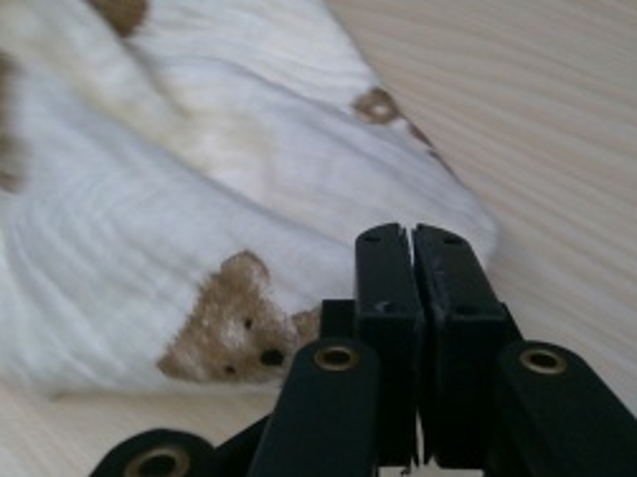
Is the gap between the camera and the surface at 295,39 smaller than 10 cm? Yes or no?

No

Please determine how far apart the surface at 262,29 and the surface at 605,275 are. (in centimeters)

16.5 cm

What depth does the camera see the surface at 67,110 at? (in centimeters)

16.8 cm

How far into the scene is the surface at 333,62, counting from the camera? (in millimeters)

219 mm

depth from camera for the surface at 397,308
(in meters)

0.077 m

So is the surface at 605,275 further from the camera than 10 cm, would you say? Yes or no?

Yes

